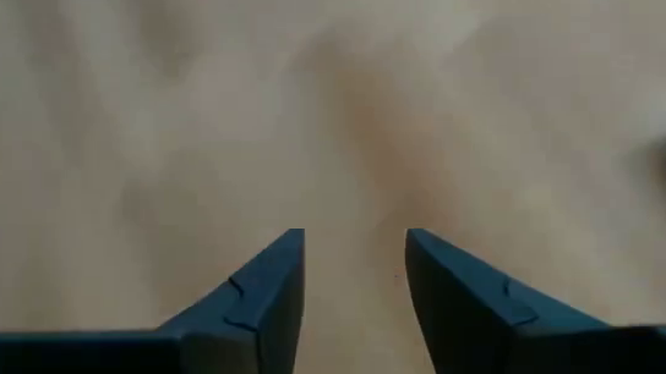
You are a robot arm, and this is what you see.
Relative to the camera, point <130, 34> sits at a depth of 23.8 centimeters.
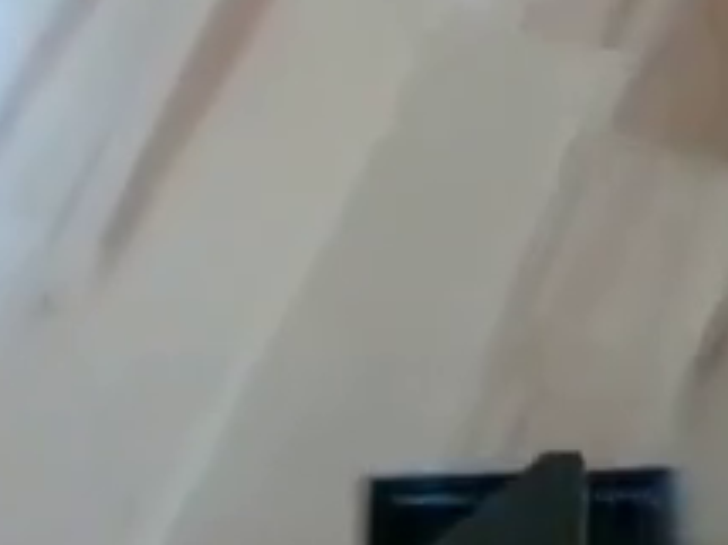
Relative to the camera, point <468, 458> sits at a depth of 22.6 centimeters.
